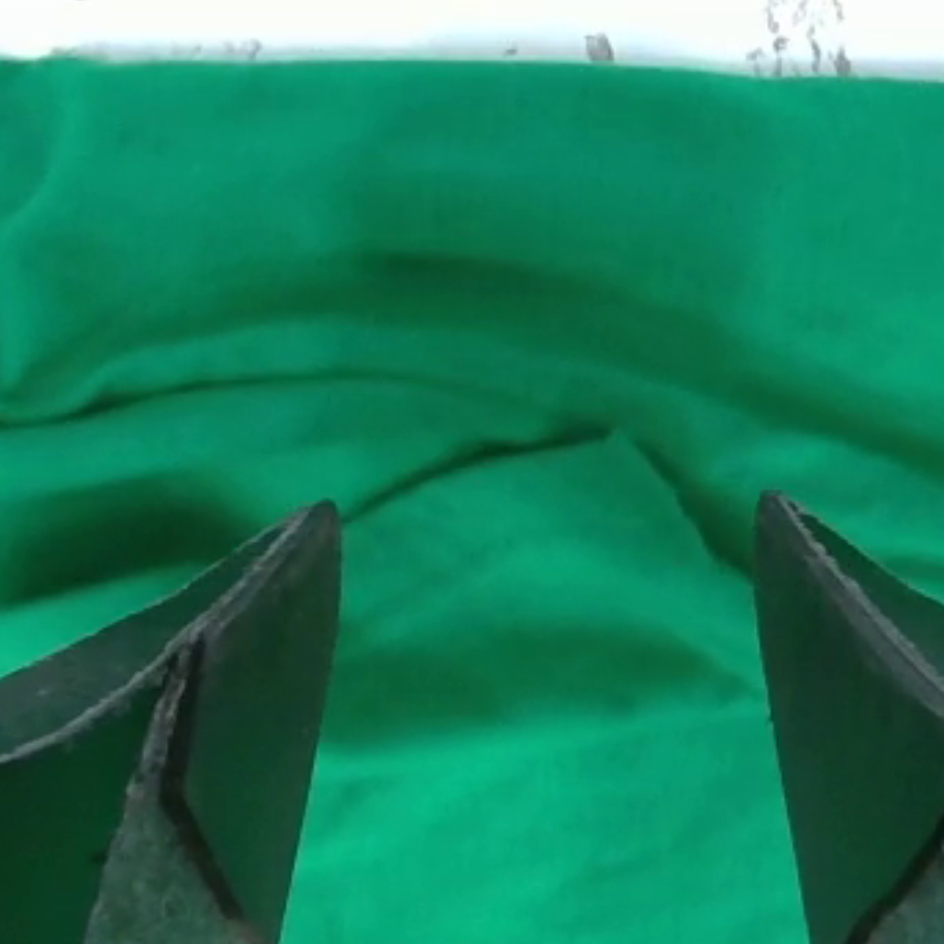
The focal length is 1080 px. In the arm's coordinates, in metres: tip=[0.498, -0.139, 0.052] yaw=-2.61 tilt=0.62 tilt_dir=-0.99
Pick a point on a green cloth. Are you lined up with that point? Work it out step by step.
Green cloth: pixel (17, 334)
Spot straight below the gripper: (551, 461)
Error right in the picture ~ -0.084 m
Error up in the picture ~ 0.021 m
Picture right, in the arm's axes = (cos(yaw), sin(yaw)) = (cos(-2.61), sin(-2.61)) = (-0.862, -0.507)
Picture up, in the arm's axes = (-sin(yaw), cos(yaw)) = (0.507, -0.862)
Move = error right * picture right + error up * picture up = -0.084 * (-0.862, -0.507) + 0.021 * (0.507, -0.862) = (0.083, 0.024) m
Target = tip + move = (0.498, -0.139) + (0.083, 0.024) = (0.581, -0.115) m
Length of the move = sqrt(0.083**2 + 0.024**2) = 0.086 m
Lined up (within 0.02 m)? 0.086 >= 0.02, so no
